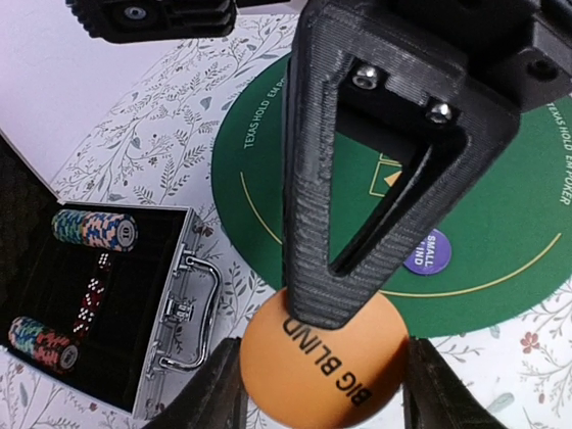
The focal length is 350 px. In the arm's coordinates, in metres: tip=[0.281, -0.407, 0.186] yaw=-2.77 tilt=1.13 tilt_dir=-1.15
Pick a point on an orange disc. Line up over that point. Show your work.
Orange disc: pixel (317, 378)
Going straight down, the gripper lands at: (325, 355)
Offset right in the picture: about -0.002 m
Offset up in the picture: about -0.007 m
Picture right, in the arm's axes = (cos(yaw), sin(yaw)) = (cos(-2.77), sin(-2.77)) = (-0.932, -0.363)
Picture up, in the arm's axes = (-sin(yaw), cos(yaw)) = (0.363, -0.932)
Move = offset right * picture right + offset up * picture up = -0.002 * (-0.932, -0.363) + (-0.007) * (0.363, -0.932) = (-0.001, 0.007) m
New position = tip + move = (0.281, -0.407) + (-0.001, 0.007) = (0.280, -0.400) m
Distance to move = sqrt((-0.001)^2 + 0.007^2) = 0.007 m
Already lined up (within 0.02 m)? 0.007 < 0.02, so yes
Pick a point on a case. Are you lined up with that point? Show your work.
Case: pixel (128, 351)
Going straight down, the gripper lands at: (325, 355)
Offset right in the picture: about -0.197 m
Offset up in the picture: about 0.020 m
Picture right, in the arm's axes = (cos(yaw), sin(yaw)) = (cos(-2.77), sin(-2.77)) = (-0.932, -0.363)
Picture up, in the arm's axes = (-sin(yaw), cos(yaw)) = (0.363, -0.932)
Move = offset right * picture right + offset up * picture up = -0.197 * (-0.932, -0.363) + 0.020 * (0.363, -0.932) = (0.191, 0.053) m
New position = tip + move = (0.281, -0.407) + (0.191, 0.053) = (0.472, -0.354) m
Distance to move = sqrt(0.191^2 + 0.053^2) = 0.198 m
Lined up (within 0.02 m)? 0.198 >= 0.02, so no
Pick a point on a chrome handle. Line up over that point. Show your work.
Chrome handle: pixel (194, 263)
Going straight down, the gripper lands at: (325, 355)
Offset right in the picture: about -0.138 m
Offset up in the picture: about 0.109 m
Picture right, in the arm's axes = (cos(yaw), sin(yaw)) = (cos(-2.77), sin(-2.77)) = (-0.932, -0.363)
Picture up, in the arm's axes = (-sin(yaw), cos(yaw)) = (0.363, -0.932)
Move = offset right * picture right + offset up * picture up = -0.138 * (-0.932, -0.363) + 0.109 * (0.363, -0.932) = (0.168, -0.051) m
New position = tip + move = (0.281, -0.407) + (0.168, -0.051) = (0.449, -0.458) m
Distance to move = sqrt(0.168^2 + (-0.051)^2) = 0.176 m
Already lined up (within 0.02 m)? 0.176 >= 0.02, so no
